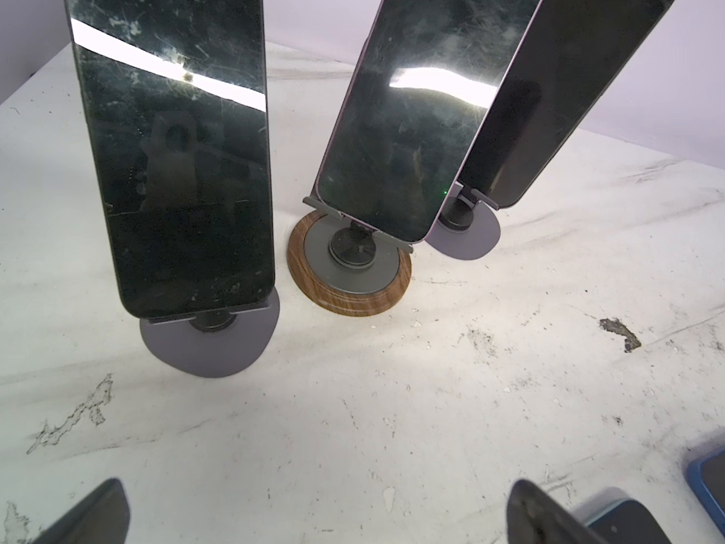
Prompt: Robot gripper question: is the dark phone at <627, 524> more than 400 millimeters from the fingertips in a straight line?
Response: no

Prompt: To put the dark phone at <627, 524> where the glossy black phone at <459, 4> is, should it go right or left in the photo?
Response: left

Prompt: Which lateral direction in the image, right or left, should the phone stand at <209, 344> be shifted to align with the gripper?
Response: right

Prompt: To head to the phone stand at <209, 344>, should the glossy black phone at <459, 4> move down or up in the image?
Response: down

